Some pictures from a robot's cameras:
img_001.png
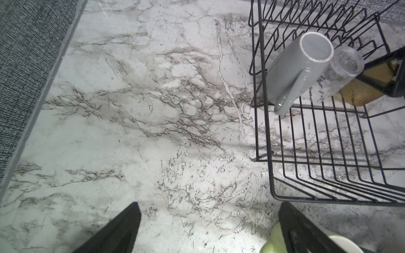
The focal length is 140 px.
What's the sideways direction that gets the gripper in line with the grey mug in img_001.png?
right
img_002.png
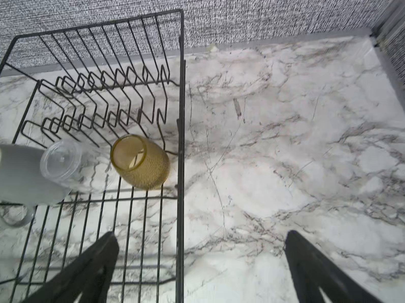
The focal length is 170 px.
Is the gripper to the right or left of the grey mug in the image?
right
